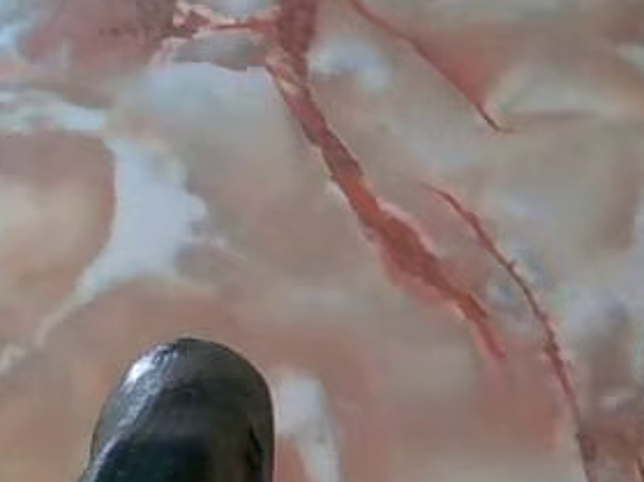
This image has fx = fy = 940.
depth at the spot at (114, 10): 288 millimetres
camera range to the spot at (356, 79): 264 millimetres
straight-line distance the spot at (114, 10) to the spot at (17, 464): 133 millimetres
